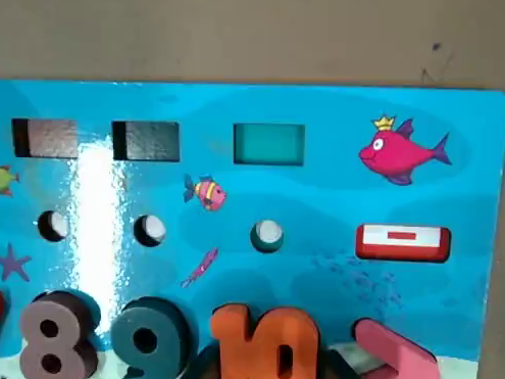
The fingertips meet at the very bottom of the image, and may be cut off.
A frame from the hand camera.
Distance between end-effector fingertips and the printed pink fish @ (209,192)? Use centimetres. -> Looks like 7.1 cm.
